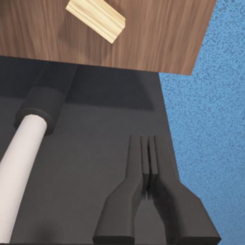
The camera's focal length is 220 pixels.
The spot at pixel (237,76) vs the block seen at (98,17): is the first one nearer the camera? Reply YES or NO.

NO

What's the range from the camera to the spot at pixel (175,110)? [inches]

roughly 54.7 in

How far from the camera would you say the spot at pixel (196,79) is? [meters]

roughly 1.239 m

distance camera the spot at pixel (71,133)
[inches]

roughly 22.1 in

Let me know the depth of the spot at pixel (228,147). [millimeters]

roughly 1601 mm

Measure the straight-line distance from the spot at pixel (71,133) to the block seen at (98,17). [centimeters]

roughly 30.5 cm

